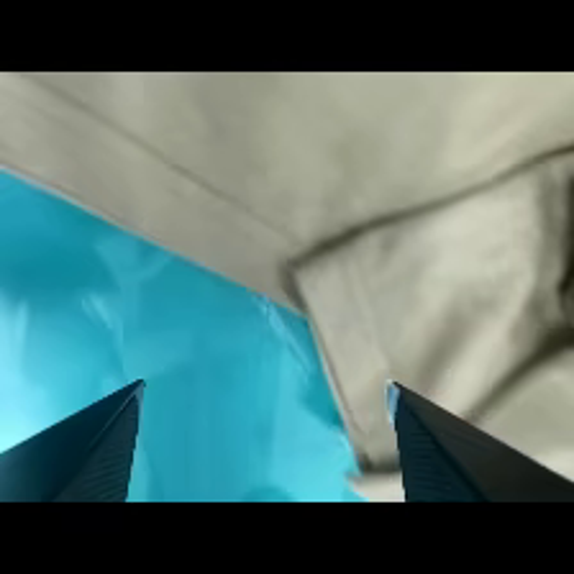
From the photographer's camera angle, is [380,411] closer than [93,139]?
No

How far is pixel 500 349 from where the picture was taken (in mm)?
262

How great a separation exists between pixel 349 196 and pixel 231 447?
10.7 cm

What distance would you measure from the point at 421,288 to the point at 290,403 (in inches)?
2.62

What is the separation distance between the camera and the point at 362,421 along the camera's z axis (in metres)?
0.256

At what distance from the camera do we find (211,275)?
7.87 inches

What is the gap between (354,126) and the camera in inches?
7.47

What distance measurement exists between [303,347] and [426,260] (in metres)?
0.055

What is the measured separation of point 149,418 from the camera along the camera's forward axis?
0.220 metres

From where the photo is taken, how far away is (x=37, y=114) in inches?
6.28

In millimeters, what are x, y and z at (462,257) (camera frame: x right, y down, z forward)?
(73, -15, 230)

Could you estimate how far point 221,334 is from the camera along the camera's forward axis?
21.2 cm

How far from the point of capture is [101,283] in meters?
0.189

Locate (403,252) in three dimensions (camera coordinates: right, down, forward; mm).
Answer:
(48, -16, 220)

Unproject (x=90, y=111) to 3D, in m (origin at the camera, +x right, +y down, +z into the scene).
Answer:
(-0.047, -0.049, 0.163)

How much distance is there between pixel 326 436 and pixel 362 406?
2.0 centimetres

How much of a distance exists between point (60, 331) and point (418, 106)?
0.133 metres

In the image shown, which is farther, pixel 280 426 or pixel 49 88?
pixel 280 426

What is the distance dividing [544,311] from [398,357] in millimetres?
69

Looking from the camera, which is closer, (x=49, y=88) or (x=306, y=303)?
(x=49, y=88)

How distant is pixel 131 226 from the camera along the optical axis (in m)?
0.183
